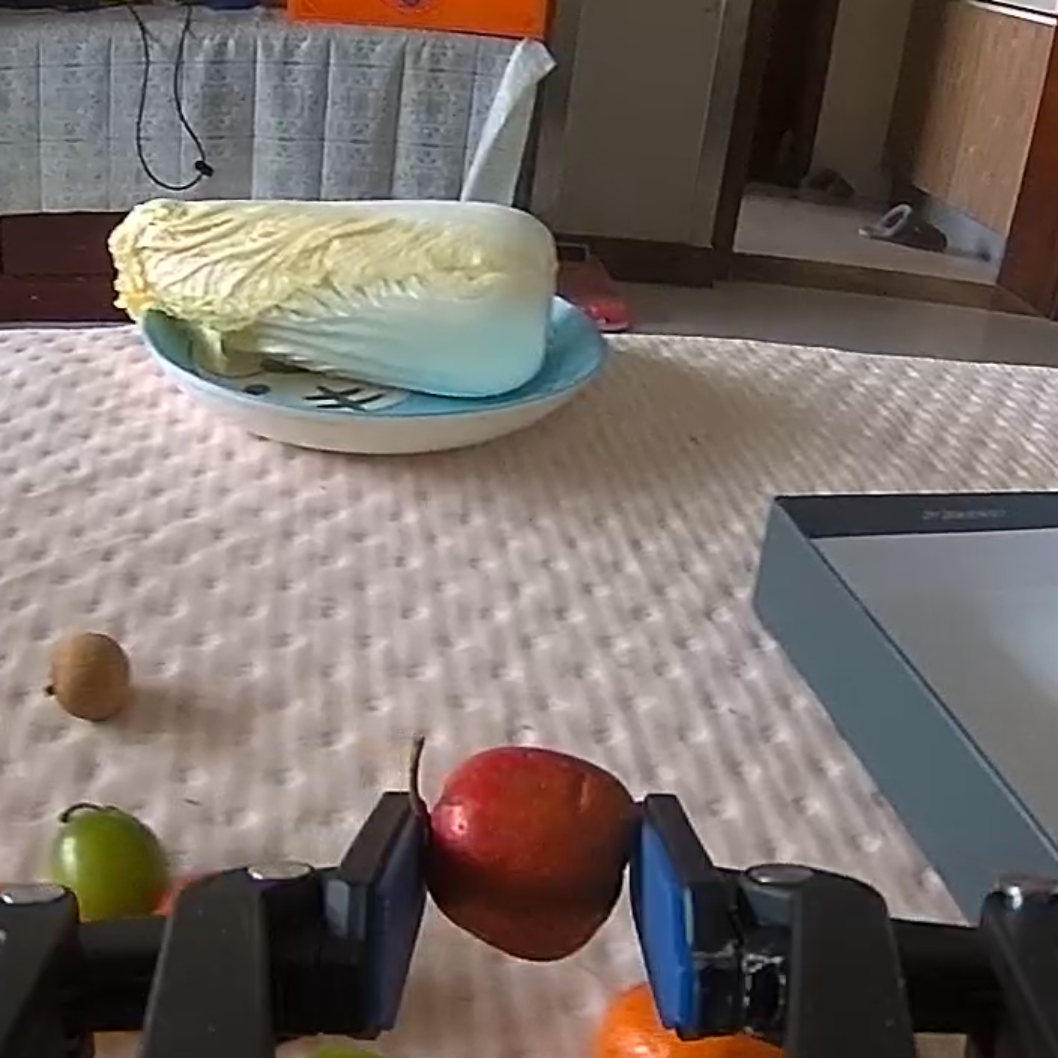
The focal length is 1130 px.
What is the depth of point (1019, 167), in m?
2.783
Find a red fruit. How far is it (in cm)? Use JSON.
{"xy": [529, 827], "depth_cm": 13.7}
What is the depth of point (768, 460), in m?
0.485
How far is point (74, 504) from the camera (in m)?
0.386
